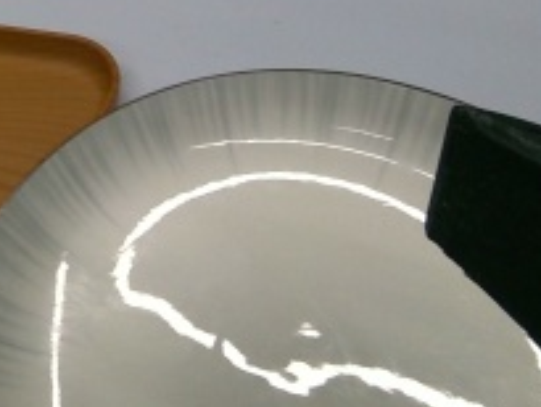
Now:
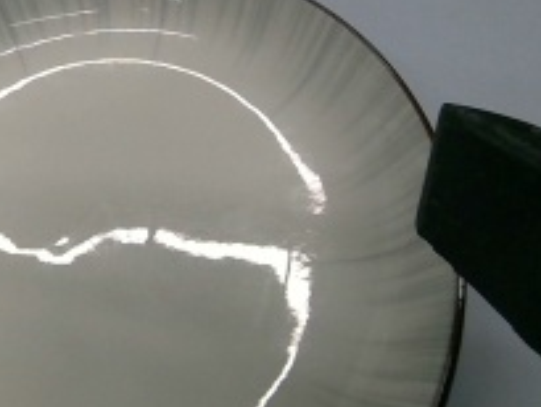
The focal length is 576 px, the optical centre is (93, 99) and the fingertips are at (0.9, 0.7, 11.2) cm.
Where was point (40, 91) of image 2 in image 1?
[252, 192]
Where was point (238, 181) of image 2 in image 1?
[494, 344]
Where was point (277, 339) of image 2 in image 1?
out of view
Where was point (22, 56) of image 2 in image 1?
[232, 152]
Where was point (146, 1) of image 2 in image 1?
[377, 125]
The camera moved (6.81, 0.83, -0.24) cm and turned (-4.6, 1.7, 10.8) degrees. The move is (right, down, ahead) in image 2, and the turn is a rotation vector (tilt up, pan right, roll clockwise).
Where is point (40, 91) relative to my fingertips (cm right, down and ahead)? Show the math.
Match in image 1: (252, 192)
Lens distortion: small
With the camera's turn undone = (252, 192) rotated by (4.6, -1.7, -10.8) degrees = (243, 116)
Disparity in x = 243 - 40 = 203 px
Pixels from centre = 243 - 93 = 150 px
Depth = (focal length * move right - pixels from centre * move ahead) / disparity = (576 * 6.81 - 150 * (-0.24)) / 203 = (3922.56 - (-36)) / 203 = 3958.56 / 203 = 19.5 cm
Right of the camera = (x - centre x) * depth / focal length = (40 - 93) * 19.5 / 576 = -1.8 cm
Down from the camera = (y - centre y) * depth / focal length = (91 - 99) * 19.5 / 576 = -0.3 cm
Offset = (right, down, depth) - fingertips = (-1.8, -0.3, 19.5) - (0.9, 0.7, 11.2) = (-2.7, -1.0, 8.3) cm
If I closed now, would that point be between the fingertips? no
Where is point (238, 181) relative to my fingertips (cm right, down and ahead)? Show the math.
Match in image 1: (494, 344)
Lens distortion: small
With the camera's turn undone = (494, 344) rotated by (4.6, -1.7, -10.8) degrees = (492, 214)
Disparity in x = 492 - 238 = 254 px
Pixels from centre = 492 - 93 = 399 px
Depth = (focal length * move right - pixels from centre * move ahead) / disparity = (576 * 6.81 - 399 * (-0.24)) / 254 = (3922.56 - (-95.76)) / 254 = 4018.32 / 254 = 15.8 cm
Right of the camera = (x - centre x) * depth / focal length = (238 - 93) * 15.8 / 576 = 4.0 cm
Down from the camera = (y - centre y) * depth / focal length = (181 - 99) * 15.8 / 576 = 2.2 cm
Offset = (right, down, depth) - fingertips = (4.0, 2.2, 15.8) - (0.9, 0.7, 11.2) = (3.1, 1.5, 4.6) cm
If I closed now, would that point be between the fingertips? no
